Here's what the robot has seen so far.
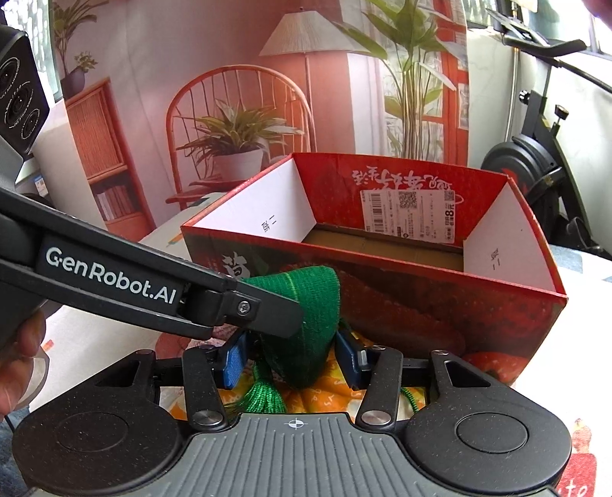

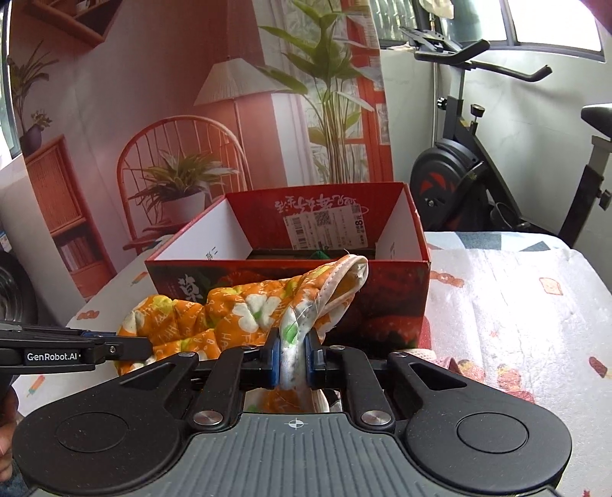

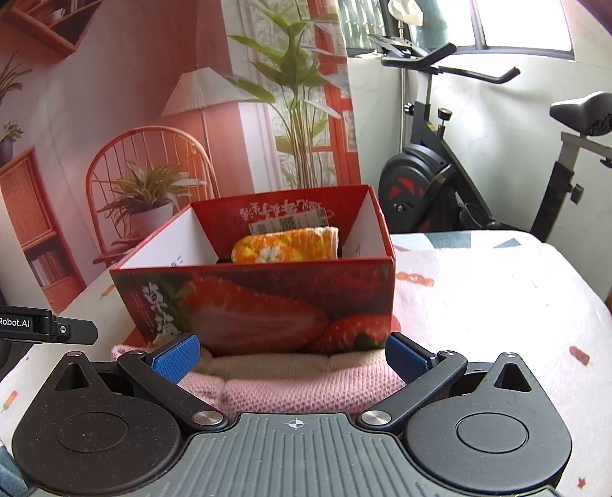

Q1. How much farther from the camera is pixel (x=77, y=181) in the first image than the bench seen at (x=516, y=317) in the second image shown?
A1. 70.4 centimetres

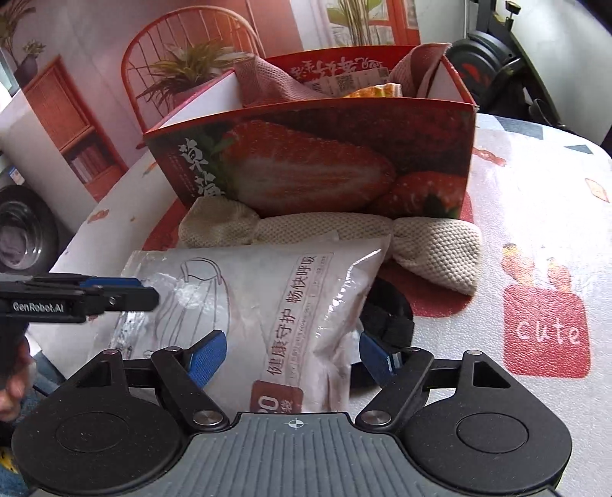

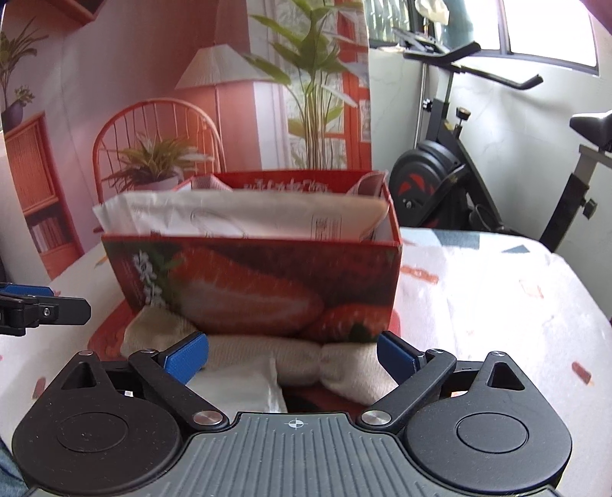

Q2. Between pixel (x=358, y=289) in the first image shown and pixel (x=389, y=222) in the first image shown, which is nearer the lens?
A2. Pixel (x=358, y=289) in the first image shown

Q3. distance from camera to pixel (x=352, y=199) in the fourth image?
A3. ~23.8 centimetres

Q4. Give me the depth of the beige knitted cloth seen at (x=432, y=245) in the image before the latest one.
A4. ~19.9 centimetres

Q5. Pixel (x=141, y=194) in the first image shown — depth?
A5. ~78.6 centimetres

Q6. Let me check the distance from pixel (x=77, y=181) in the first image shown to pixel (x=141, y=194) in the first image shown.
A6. ~57.9 centimetres

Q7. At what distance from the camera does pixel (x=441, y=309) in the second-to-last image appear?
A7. ~19.7 centimetres

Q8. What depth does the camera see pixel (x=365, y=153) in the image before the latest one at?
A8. ~19.6 centimetres

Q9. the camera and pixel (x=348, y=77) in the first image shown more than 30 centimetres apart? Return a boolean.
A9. True

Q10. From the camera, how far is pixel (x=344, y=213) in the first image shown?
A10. ~40.6 centimetres

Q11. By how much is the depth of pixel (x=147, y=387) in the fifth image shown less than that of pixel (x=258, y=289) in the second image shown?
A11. 13.7 centimetres

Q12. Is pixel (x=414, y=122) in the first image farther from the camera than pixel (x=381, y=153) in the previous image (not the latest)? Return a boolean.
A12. True

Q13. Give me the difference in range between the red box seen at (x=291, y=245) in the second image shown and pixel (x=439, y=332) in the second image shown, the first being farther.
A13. ~19.1 centimetres

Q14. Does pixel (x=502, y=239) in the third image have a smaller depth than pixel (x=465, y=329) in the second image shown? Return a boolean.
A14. False

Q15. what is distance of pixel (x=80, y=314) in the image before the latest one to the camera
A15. ~13.5 centimetres

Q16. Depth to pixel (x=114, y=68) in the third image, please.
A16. ~54.5 centimetres

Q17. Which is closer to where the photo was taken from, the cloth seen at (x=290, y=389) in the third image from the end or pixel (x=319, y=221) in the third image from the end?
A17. The cloth seen at (x=290, y=389) in the third image from the end

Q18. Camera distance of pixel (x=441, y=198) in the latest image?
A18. ~91.6 centimetres

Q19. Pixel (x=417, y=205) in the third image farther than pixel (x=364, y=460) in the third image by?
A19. ~98.6 centimetres

